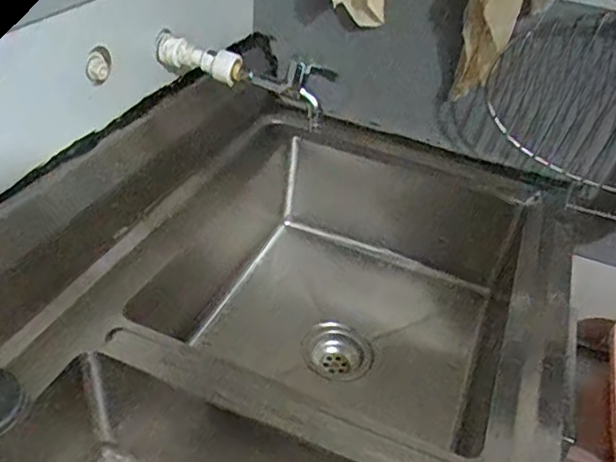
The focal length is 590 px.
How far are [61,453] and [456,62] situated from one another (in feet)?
2.324

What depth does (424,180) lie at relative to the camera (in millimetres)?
1118

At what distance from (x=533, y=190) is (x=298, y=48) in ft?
1.668

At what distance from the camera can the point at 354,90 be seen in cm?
114.2

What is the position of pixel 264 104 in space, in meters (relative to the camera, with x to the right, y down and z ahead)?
(-0.079, -0.230, 1.070)

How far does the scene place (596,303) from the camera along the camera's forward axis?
1146mm

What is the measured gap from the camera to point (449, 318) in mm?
1066

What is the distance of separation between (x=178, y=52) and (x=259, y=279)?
465 mm

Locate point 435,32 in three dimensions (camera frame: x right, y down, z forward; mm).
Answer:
(179, -279, 829)

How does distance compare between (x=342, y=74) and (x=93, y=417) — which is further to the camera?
(x=342, y=74)

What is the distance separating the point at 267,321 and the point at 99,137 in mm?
501

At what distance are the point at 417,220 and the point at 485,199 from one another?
0.500ft

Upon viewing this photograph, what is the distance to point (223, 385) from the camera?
0.596m

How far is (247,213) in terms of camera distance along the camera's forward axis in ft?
3.777

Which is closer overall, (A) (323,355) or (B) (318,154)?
(A) (323,355)

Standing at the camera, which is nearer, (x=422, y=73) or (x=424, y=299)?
(x=422, y=73)

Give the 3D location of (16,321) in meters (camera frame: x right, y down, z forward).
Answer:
(-0.312, 0.097, 0.632)

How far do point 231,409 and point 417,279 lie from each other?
570 millimetres

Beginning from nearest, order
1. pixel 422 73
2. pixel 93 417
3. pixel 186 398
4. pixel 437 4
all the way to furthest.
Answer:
pixel 186 398 → pixel 93 417 → pixel 437 4 → pixel 422 73

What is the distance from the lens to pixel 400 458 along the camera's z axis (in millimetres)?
557

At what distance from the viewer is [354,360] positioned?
0.948 meters

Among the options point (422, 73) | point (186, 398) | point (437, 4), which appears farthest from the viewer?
point (422, 73)

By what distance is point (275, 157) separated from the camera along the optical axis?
1084mm
